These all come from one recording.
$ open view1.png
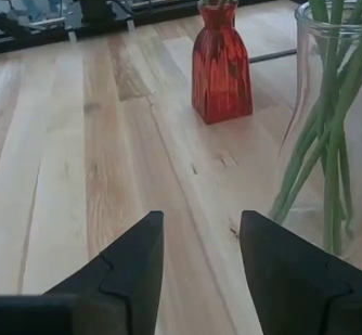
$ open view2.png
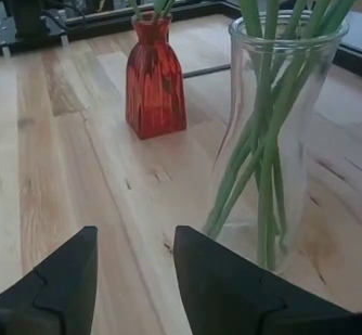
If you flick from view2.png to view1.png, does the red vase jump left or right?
right

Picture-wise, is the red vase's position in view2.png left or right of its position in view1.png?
left

